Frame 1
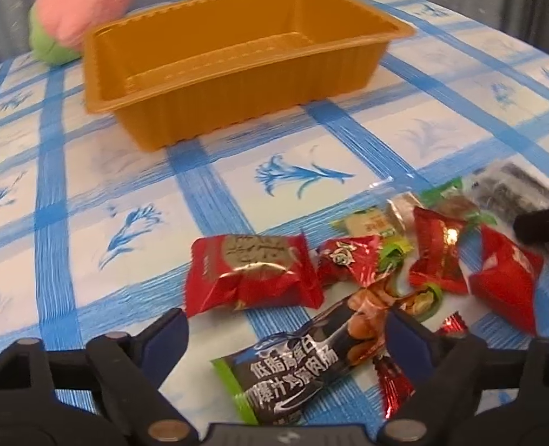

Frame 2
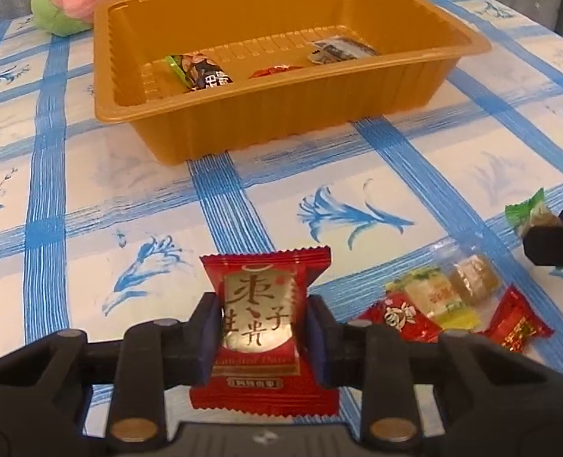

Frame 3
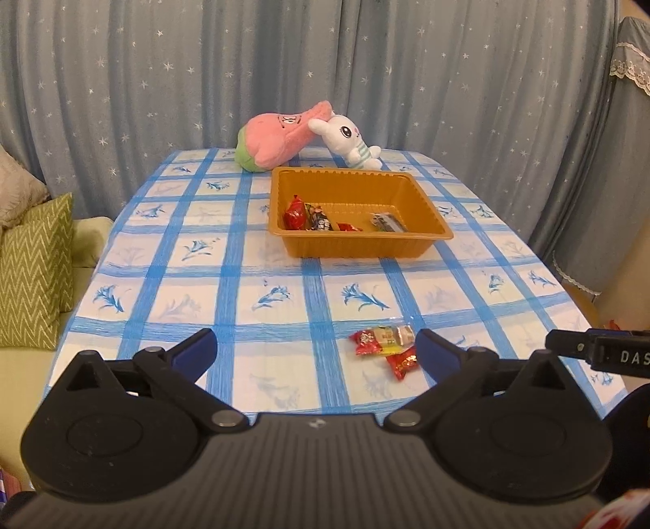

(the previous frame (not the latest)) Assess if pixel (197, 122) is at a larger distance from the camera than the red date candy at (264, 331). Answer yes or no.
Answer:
Yes.
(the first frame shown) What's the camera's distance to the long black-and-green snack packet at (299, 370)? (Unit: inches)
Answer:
Approx. 6.3 inches.
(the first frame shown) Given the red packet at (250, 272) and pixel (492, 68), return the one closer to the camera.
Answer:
The red packet at (250, 272).
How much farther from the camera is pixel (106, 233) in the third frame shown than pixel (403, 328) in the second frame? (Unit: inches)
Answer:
24.9 inches.
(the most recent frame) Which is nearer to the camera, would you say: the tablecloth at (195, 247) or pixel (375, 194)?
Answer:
The tablecloth at (195, 247).
